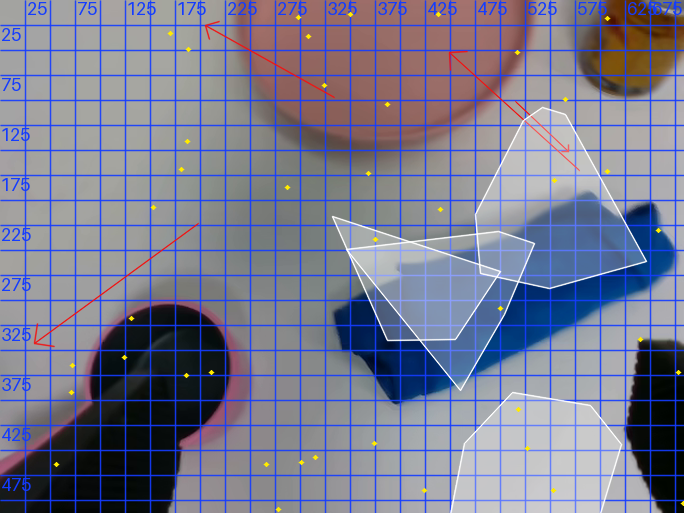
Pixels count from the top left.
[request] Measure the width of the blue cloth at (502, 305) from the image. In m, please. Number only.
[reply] 0.065
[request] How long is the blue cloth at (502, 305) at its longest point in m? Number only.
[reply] 0.189
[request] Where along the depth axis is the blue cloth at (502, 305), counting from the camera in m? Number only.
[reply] 0.365
